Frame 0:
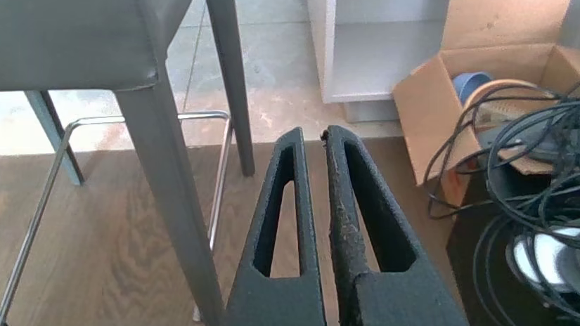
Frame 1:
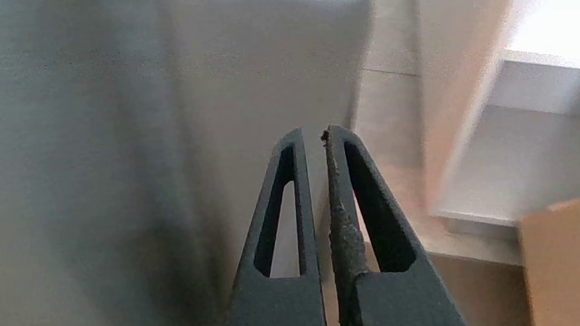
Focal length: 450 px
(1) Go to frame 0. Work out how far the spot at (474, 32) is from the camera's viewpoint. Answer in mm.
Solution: around 895 millimetres
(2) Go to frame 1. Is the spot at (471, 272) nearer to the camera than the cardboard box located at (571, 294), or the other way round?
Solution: the cardboard box located at (571, 294)
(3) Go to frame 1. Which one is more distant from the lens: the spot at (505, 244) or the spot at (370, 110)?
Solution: the spot at (370, 110)
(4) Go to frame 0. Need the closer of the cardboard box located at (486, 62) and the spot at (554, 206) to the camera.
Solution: the spot at (554, 206)
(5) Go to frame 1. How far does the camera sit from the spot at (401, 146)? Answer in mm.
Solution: around 1107 millimetres
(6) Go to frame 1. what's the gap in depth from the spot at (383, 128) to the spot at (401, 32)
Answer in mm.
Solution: around 310 millimetres
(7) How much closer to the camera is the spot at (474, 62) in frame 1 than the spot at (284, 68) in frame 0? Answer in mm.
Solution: 628 millimetres
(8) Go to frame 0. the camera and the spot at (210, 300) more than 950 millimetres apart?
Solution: no
